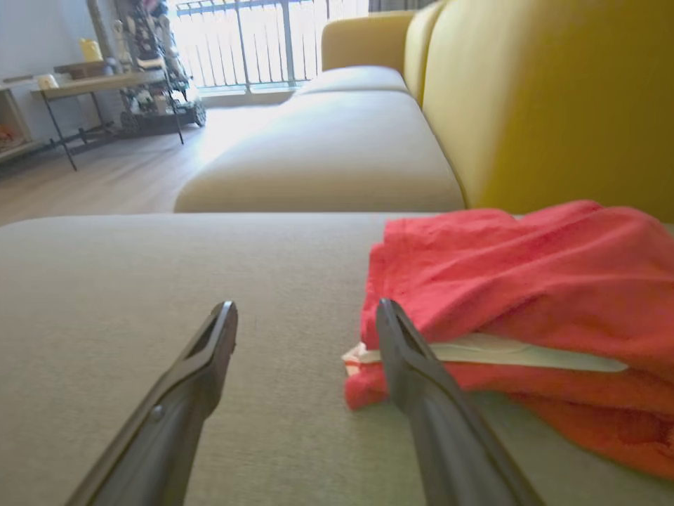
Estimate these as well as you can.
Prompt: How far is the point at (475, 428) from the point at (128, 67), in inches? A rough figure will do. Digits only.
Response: 134

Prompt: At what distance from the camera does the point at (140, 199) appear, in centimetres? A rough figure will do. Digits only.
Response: 160

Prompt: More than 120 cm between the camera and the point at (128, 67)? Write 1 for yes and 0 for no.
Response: 1

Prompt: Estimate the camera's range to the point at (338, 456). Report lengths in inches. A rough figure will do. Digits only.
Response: 7

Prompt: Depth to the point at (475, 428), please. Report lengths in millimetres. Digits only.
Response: 64

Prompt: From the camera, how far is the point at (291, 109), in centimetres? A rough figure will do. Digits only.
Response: 123

